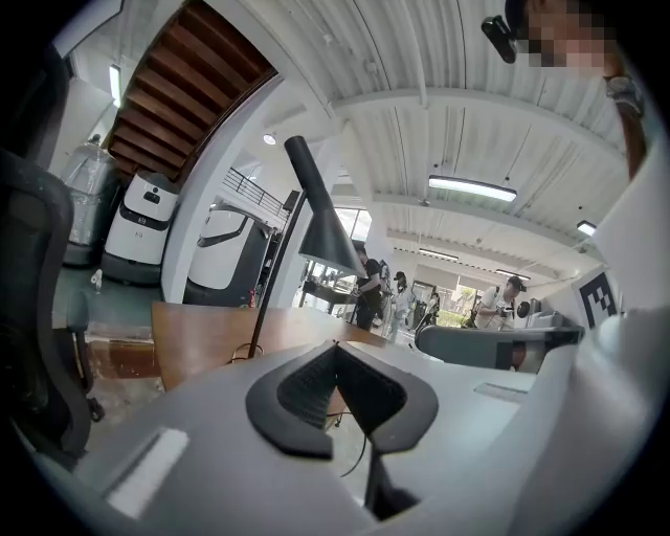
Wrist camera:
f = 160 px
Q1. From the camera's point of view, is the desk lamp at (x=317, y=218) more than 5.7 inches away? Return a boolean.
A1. True

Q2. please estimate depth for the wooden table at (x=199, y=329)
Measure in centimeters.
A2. 37.1

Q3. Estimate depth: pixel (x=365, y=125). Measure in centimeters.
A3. 158.2

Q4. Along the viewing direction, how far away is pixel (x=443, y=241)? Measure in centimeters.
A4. 389.2

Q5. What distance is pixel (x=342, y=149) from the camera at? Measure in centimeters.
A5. 166.8

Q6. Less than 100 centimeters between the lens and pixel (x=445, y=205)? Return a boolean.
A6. False

